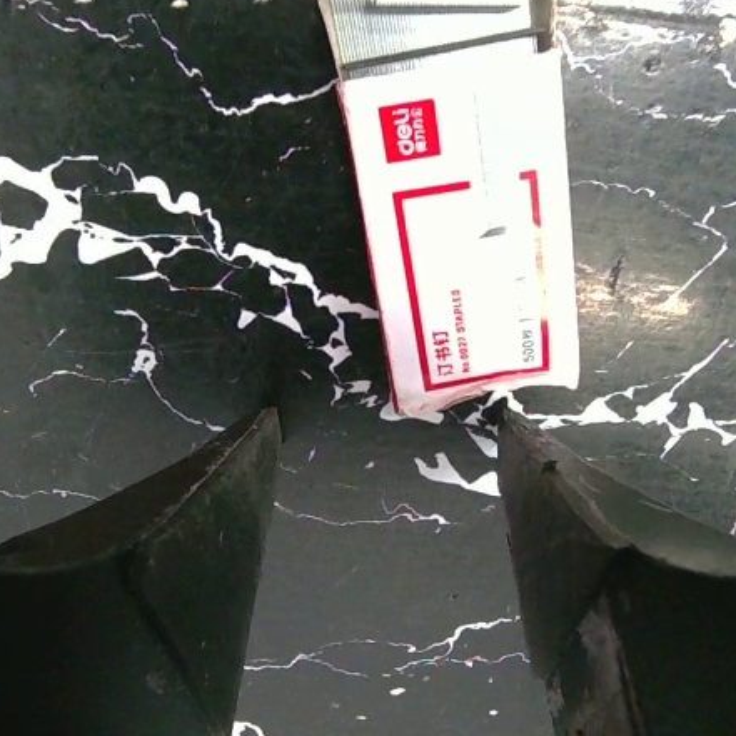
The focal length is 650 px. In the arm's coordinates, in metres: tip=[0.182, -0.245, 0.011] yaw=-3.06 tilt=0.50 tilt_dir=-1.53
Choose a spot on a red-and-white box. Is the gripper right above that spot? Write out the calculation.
Red-and-white box: at (461, 156)
Where the gripper would land: (386, 419)
Gap right in the image ≈ 0.013 m
Gap up in the image ≈ 0.061 m
Image right, in the arm's axes = (cos(yaw), sin(yaw)) = (cos(-3.06), sin(-3.06)) = (-0.997, -0.082)
Image up, in the arm's axes = (-sin(yaw), cos(yaw)) = (0.082, -0.997)
Move = gap right * image right + gap up * image up = 0.013 * (-0.997, -0.082) + 0.061 * (0.082, -0.997) = (-0.008, -0.062) m
Target = tip + move = (0.182, -0.245) + (-0.008, -0.062) = (0.174, -0.307) m
Distance to move = sqrt((-0.008)^2 + (-0.062)^2) = 0.063 m
Lined up (within 0.02 m)? 0.063 >= 0.02, so no
